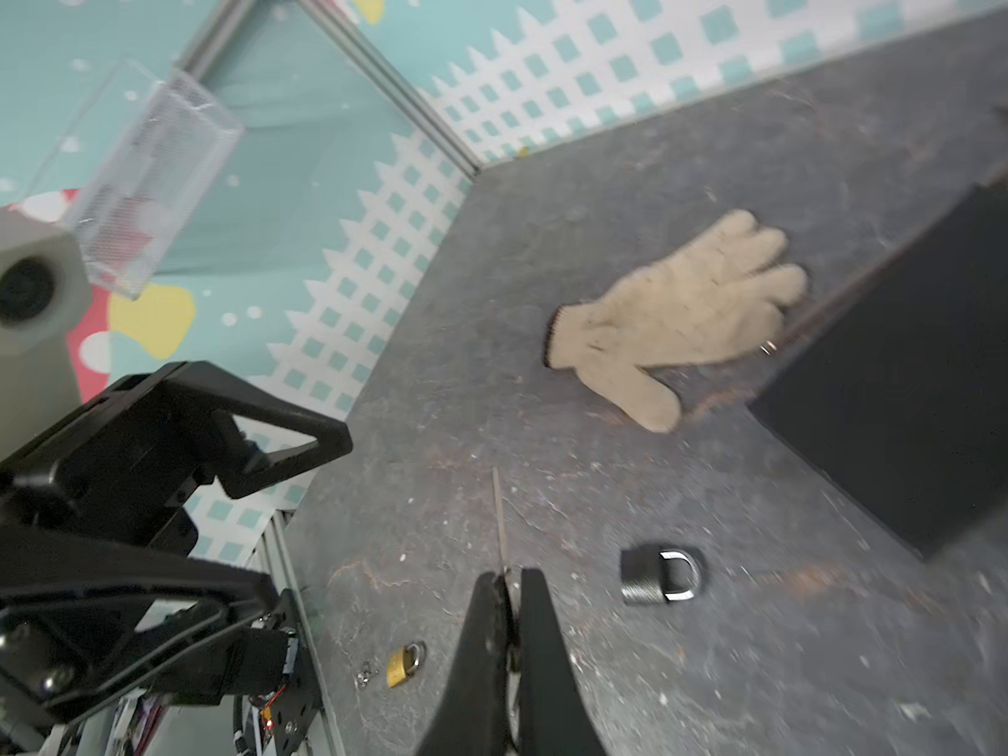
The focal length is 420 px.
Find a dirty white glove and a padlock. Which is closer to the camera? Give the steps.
Dirty white glove: pixel (692, 308), depth ≈ 33.6 cm
Padlock: pixel (406, 659), depth ≈ 38.6 cm
Depths: 33.6 < 38.6
Answer: dirty white glove
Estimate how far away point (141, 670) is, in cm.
13.7
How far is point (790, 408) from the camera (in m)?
0.24
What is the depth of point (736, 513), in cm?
25.9
